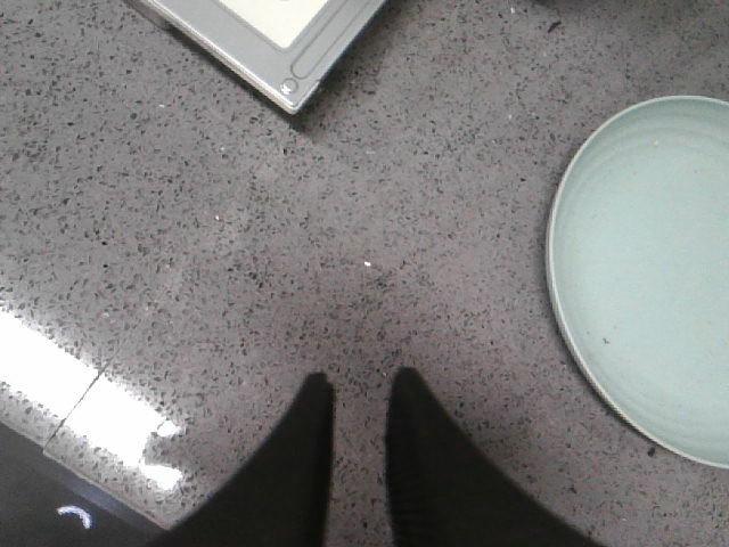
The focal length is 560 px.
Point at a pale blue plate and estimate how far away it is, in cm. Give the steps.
Location: (639, 236)
Edges: (637, 105), (637, 429)
Apparent size = 429 - 105 = 324 px
Real size ~ 17.2 cm
Distance from the camera = focal length * real size / apparent size = 560 * 17.2 / 324 = 29.7 cm
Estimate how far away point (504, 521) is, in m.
0.065
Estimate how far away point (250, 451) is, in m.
0.254
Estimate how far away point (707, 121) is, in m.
0.331
